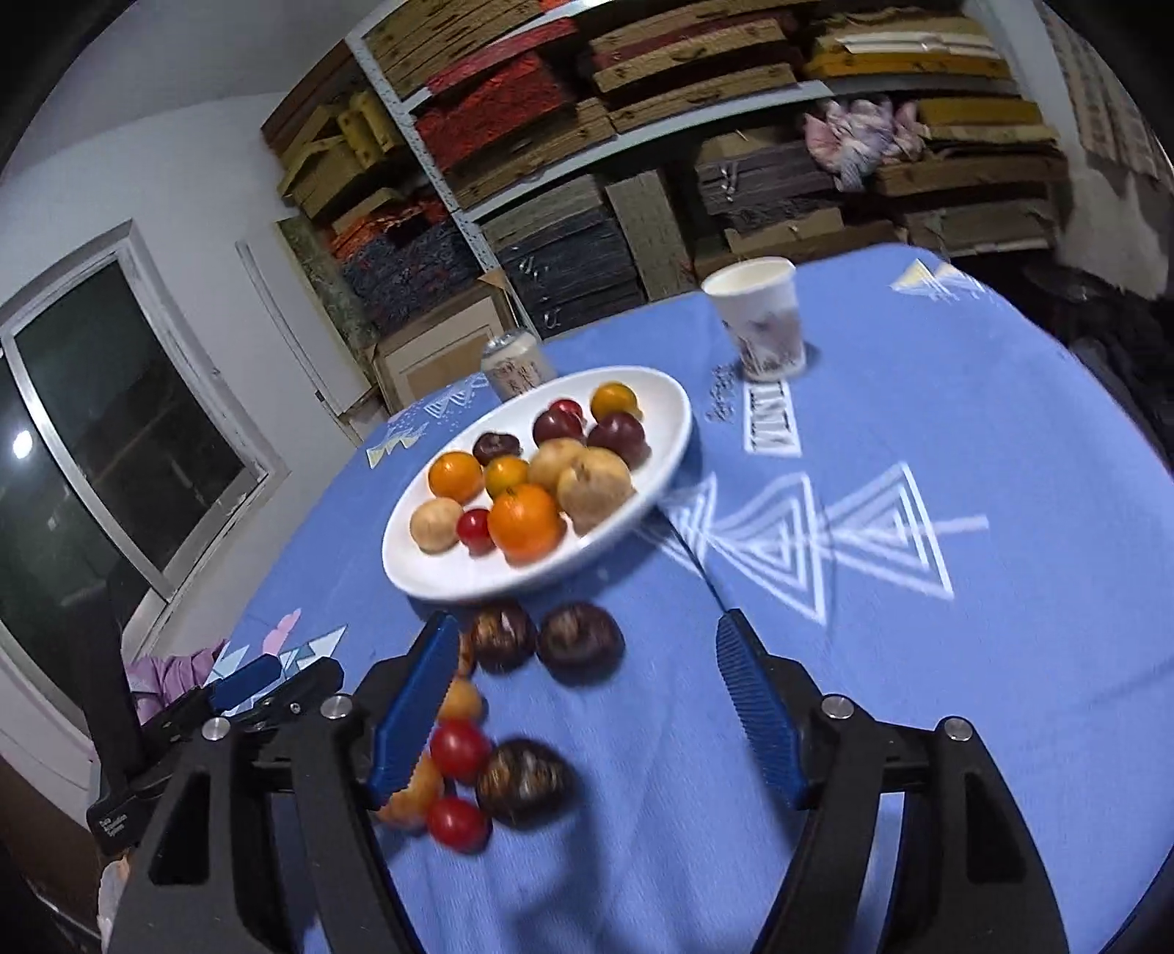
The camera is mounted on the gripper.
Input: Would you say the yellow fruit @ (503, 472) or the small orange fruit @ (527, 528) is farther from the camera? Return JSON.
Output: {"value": "yellow fruit"}
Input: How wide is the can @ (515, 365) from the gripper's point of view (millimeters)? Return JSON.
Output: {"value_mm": 61}
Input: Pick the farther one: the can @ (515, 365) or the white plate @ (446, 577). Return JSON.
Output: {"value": "can"}
